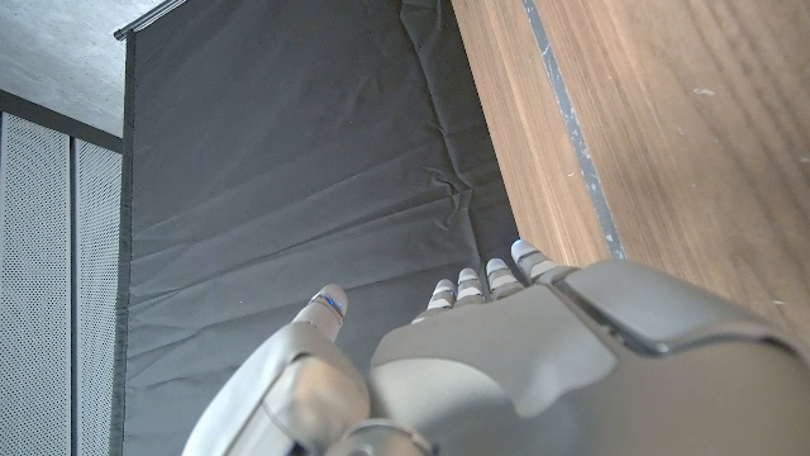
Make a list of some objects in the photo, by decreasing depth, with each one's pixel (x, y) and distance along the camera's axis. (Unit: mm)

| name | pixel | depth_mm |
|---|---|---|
| gray perforated metal panel | [98, 170] | 1263 |
| black fabric curtain | [276, 152] | 609 |

